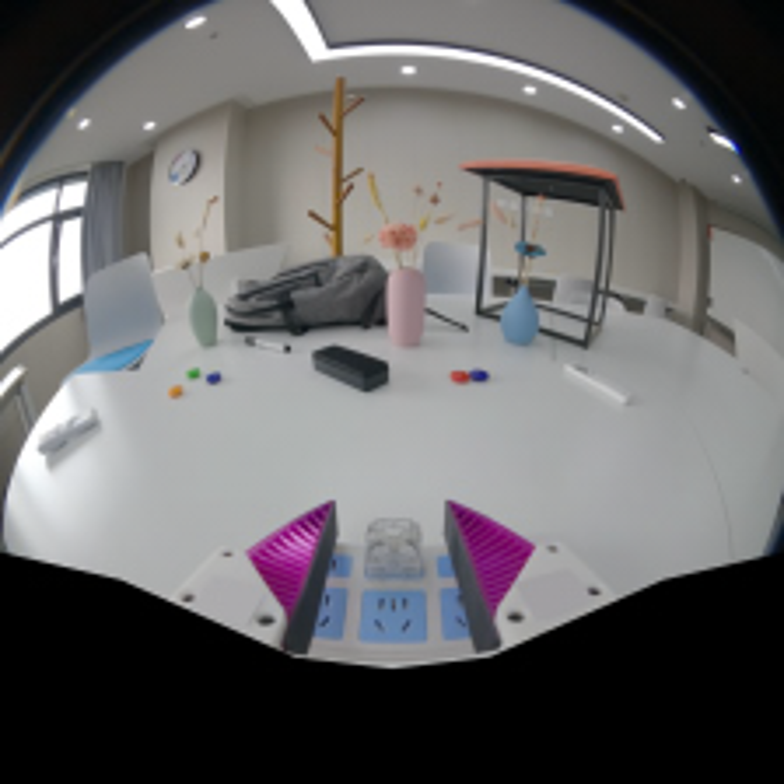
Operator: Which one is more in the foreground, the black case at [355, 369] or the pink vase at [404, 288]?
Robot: The black case
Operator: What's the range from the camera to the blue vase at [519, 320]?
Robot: Around 60.9 centimeters
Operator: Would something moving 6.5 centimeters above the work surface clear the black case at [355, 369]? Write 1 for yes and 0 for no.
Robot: 1
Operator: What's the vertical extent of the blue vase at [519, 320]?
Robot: Around 11.2 centimeters
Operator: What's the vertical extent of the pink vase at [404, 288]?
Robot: Around 14.5 centimeters
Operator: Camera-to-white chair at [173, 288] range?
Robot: Around 143.7 centimeters
